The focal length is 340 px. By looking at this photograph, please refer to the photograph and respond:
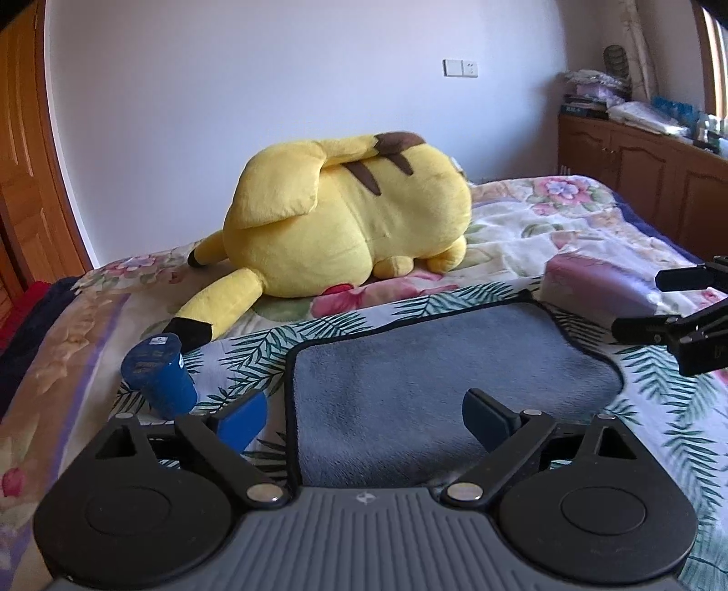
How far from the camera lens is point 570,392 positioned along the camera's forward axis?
0.766ft

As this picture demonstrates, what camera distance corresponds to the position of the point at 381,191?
45.1 centimetres

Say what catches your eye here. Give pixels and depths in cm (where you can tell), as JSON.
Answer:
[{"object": "big yellow plush toy", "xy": [355, 227], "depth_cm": 45.0}, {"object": "grey-blue towel", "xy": [445, 368], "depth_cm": 29.6}, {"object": "blue cylinder", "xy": [159, 377], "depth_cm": 25.1}, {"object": "wooden cabinet", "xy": [646, 181]}]

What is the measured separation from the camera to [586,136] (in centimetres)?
119.2

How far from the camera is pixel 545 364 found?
27.8 cm

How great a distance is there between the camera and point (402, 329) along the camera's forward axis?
1.161ft

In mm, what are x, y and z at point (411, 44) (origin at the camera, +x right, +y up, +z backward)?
(185, 1137, -1077)

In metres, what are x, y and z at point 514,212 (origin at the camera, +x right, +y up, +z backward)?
(0.325, 0.228, -0.676)

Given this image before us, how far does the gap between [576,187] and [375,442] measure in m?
0.88

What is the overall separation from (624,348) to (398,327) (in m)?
0.26

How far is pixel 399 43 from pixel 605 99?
97.4 centimetres

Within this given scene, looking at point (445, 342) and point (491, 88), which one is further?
point (491, 88)

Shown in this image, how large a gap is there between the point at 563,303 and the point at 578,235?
30.8 centimetres

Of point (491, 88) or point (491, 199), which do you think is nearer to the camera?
point (491, 199)

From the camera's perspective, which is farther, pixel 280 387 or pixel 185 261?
pixel 185 261

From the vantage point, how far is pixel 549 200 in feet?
2.34

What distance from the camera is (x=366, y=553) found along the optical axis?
1.76 inches

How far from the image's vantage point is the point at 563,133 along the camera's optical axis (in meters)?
1.35
